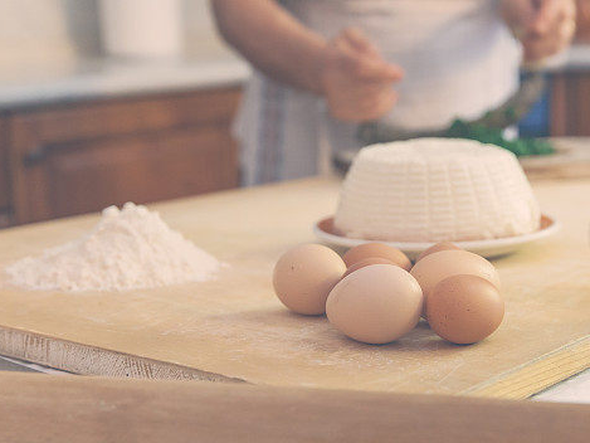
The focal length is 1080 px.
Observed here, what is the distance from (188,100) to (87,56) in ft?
2.25

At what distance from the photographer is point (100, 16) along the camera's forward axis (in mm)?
3230

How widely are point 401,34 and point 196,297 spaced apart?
1.00 meters

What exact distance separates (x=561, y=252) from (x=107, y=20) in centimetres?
224

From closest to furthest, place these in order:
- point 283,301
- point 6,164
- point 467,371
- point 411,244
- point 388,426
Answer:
point 388,426, point 467,371, point 283,301, point 411,244, point 6,164

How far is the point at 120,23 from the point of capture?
302 centimetres

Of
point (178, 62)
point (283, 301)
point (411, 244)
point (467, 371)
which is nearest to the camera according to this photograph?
point (467, 371)

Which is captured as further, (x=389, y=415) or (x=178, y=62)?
(x=178, y=62)

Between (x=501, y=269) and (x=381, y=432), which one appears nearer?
(x=381, y=432)

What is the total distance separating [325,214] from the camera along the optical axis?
51.7 inches

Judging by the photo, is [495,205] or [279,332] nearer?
[279,332]

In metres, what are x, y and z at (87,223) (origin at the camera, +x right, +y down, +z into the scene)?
(-0.25, 0.00, 1.30)

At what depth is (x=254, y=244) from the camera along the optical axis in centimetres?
114

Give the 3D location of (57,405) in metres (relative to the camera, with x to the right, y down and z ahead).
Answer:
(-0.13, 0.10, 0.62)

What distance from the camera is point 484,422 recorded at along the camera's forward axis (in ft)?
1.80

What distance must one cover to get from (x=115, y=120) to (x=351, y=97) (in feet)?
3.72

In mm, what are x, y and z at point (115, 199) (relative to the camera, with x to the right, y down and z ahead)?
(-404, -49, 2460)

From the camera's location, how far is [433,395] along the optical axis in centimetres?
57

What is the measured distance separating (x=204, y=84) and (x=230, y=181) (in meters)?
0.29

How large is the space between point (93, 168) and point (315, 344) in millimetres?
1710

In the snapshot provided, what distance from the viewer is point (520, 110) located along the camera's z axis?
1.49 m

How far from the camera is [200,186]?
270 cm

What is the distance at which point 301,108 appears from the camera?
1880mm
